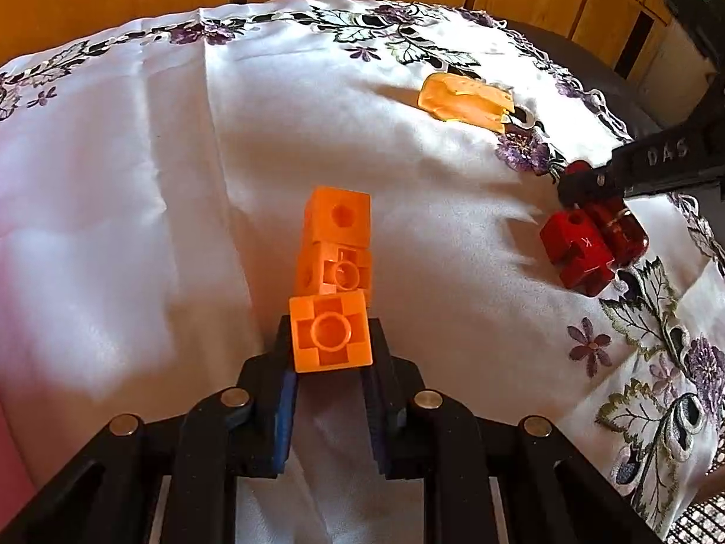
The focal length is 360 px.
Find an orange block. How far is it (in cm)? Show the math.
Pixel: (330, 326)
Endpoints: (292, 335), (367, 327)
Apparent size = sqrt((367 - 292)**2 + (335 - 327)**2) = 75 px
Physical size ~ 2.0 cm
Distance = focal length * physical size / apparent size = 360 * 2.0 / 75 = 9.6 cm
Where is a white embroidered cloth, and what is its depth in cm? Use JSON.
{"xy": [149, 161], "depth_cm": 16.9}
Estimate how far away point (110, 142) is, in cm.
17.5
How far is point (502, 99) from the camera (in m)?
0.218
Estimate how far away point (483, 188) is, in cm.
18.8
